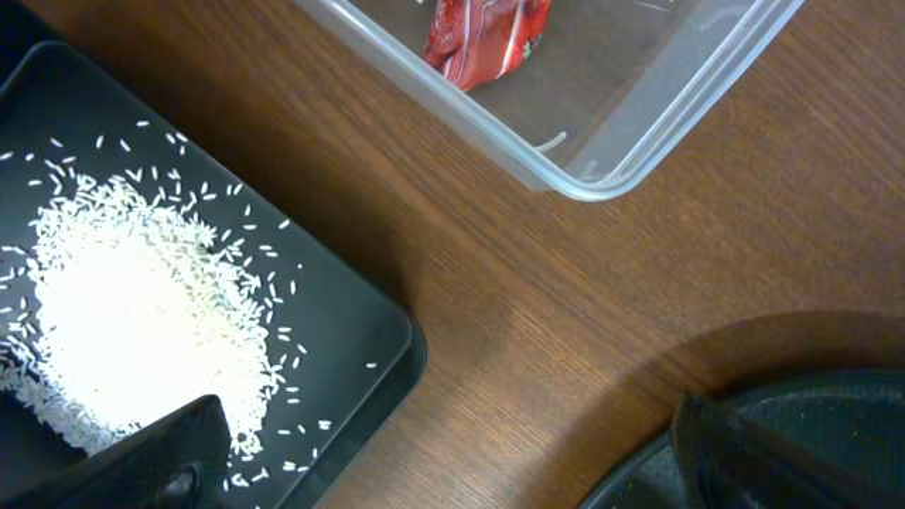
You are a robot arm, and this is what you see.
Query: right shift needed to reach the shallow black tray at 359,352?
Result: No
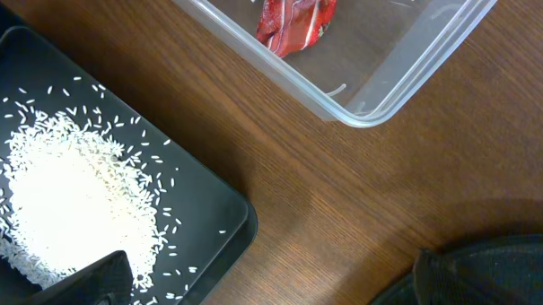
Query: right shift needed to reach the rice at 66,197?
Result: No
